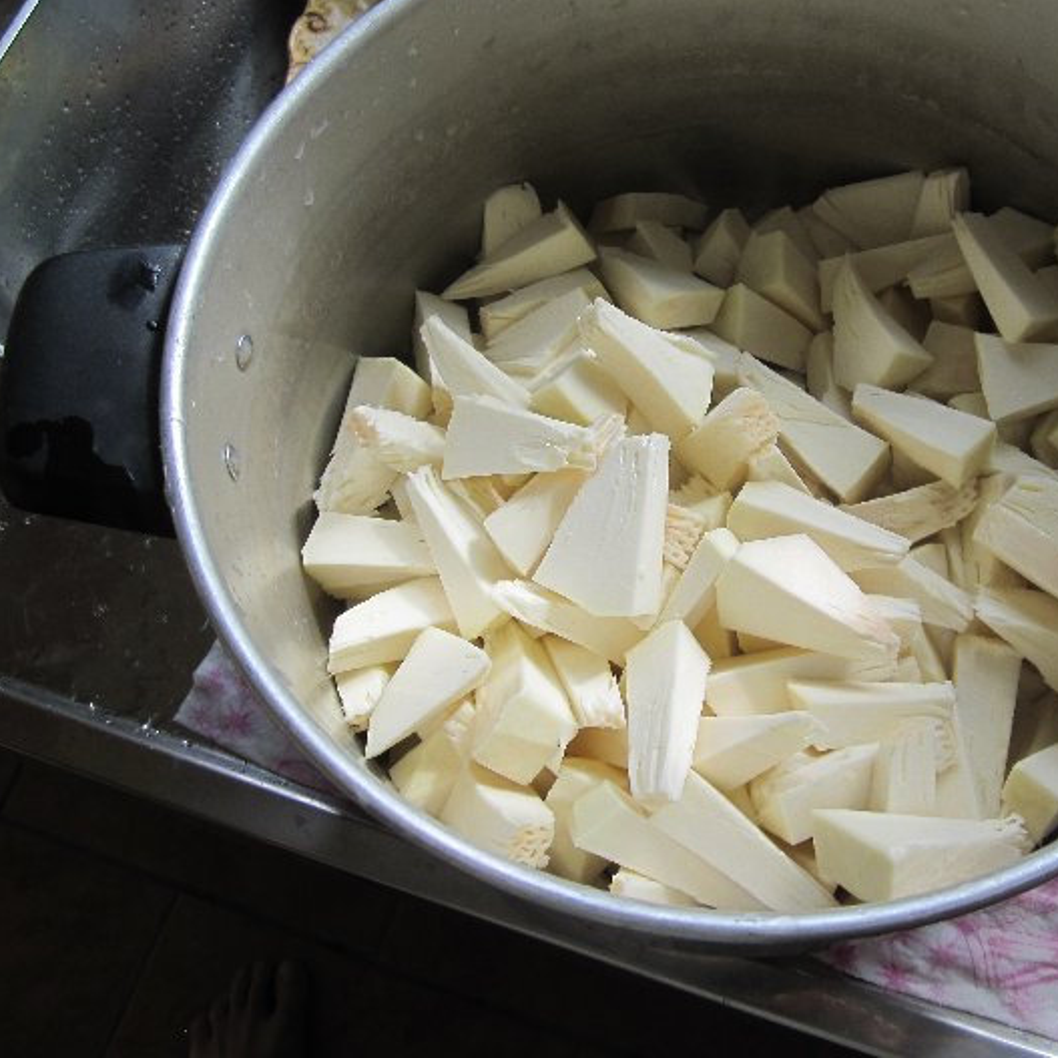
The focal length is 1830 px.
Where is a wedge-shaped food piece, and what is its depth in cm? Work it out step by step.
Pixel: (910, 852)
Edge pixels: (816, 854), (1028, 848)
Apparent span = √((1028 − 816)² + (854 − 848)²) = 212 px
Real span ≈ 5.4 cm
Depth = focal length × real span ÷ apparent span = 1830 × 5.4 ÷ 212 = 46.6 cm
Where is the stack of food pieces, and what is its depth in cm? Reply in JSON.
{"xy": [761, 539], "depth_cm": 51.2}
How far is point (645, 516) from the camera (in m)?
0.49
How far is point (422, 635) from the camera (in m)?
0.50
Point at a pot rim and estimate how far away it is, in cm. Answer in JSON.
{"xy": [755, 924], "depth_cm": 40.7}
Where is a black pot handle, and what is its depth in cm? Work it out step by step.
Pixel: (87, 388)
Edge pixels: (77, 518), (99, 251)
Apparent span = √((99 − 77)² + (518 − 251)²) = 268 px
Real span ≈ 7.0 cm
Depth = focal length × real span ÷ apparent span = 1830 × 7.0 ÷ 268 = 47.8 cm
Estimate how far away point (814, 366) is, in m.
0.58
